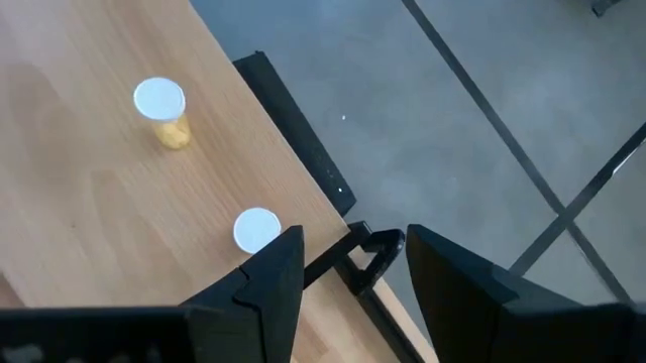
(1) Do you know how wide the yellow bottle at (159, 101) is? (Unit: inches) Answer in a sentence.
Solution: The yellow bottle at (159, 101) is roughly 0.8 inches across.
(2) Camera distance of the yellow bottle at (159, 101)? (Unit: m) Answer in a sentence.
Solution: The z-distance from the camera to the yellow bottle at (159, 101) is 0.185 meters.
